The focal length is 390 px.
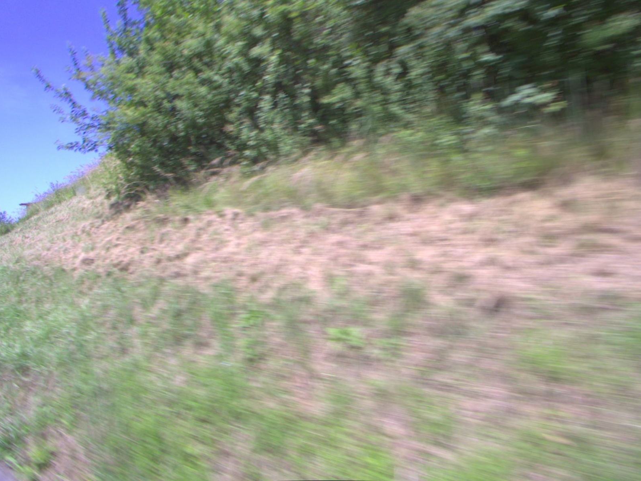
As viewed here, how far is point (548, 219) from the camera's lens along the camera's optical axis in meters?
2.91

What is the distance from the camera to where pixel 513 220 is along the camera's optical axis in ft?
10.0

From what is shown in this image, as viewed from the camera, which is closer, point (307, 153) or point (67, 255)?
point (307, 153)

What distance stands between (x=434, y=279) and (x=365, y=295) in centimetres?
51

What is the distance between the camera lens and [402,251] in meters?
3.19

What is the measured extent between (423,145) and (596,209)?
1992mm

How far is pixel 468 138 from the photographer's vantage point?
13.3 ft

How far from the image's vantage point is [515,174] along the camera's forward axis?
333cm

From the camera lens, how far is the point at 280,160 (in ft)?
19.5

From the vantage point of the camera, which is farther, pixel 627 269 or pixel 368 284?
pixel 368 284

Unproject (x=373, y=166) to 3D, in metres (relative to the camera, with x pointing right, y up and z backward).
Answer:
(0.56, 0.74, -4.09)

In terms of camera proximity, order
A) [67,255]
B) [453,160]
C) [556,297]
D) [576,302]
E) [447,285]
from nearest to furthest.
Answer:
[576,302]
[556,297]
[447,285]
[453,160]
[67,255]

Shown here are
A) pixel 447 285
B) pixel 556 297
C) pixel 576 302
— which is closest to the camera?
pixel 576 302

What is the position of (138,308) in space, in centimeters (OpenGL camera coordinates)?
(-184, -67, -398)

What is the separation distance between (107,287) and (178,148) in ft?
9.35

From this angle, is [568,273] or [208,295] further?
[208,295]

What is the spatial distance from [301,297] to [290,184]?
75.5 inches

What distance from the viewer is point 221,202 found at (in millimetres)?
5316

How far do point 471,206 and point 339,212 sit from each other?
1281 mm

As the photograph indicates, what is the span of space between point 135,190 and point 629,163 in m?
8.07

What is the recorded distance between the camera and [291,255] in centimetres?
375

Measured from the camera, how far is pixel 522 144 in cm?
356

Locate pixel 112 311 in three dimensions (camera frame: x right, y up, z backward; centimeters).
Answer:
(-222, -73, -423)
